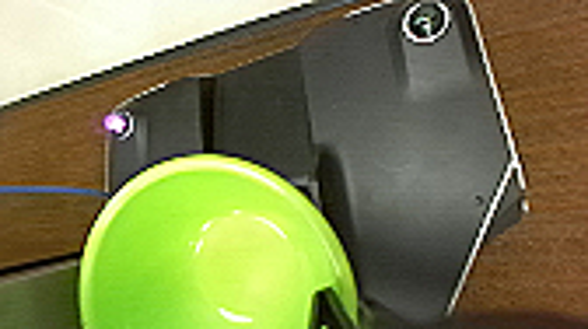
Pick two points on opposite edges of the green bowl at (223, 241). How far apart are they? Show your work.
True size ≈ 12.2 cm
Opposite edges: (89, 241), (337, 241)
Size in the image = 337 − 89 = 248 px
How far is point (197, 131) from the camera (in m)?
0.53
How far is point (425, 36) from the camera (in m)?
0.40
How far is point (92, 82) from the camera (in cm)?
93.0
